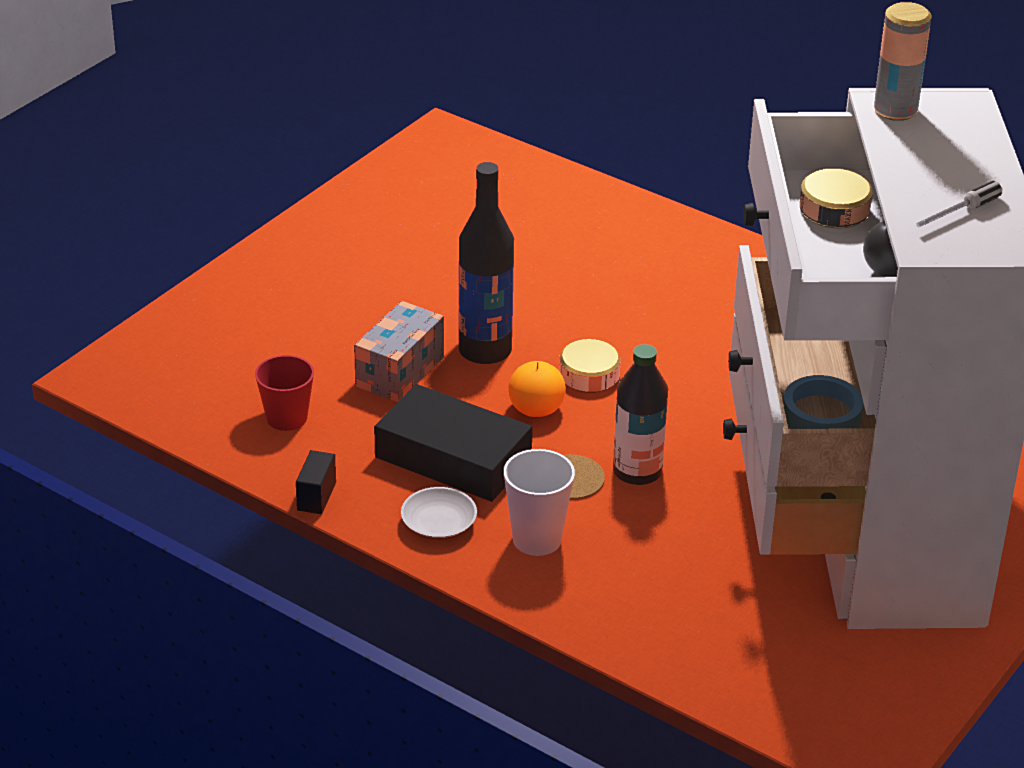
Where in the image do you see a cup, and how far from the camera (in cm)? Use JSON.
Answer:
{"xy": [285, 390], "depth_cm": 310.7}

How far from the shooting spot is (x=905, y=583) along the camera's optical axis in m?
2.831

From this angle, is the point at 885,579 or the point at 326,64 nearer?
the point at 885,579

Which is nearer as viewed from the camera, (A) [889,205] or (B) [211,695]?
(A) [889,205]

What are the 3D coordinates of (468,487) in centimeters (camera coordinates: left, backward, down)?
(5.7, -305.9, 13.5)

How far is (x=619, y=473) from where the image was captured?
3.089 m

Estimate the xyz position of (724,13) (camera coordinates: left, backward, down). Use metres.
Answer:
(-0.544, -5.993, -0.948)

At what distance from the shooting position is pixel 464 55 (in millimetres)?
5801

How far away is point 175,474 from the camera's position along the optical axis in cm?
450.7

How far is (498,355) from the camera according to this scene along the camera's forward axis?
10.778 ft

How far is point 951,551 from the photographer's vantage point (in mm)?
2801

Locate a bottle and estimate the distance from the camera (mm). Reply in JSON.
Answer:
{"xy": [486, 275], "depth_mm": 3195}

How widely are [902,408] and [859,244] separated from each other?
219mm

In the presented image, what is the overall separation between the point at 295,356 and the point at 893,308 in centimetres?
92.5

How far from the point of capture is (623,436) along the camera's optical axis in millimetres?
3047

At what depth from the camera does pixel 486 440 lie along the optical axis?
306.7 centimetres

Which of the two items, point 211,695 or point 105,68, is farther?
point 105,68

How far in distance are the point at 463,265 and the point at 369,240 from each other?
0.359 metres

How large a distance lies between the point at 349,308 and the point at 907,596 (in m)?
0.971
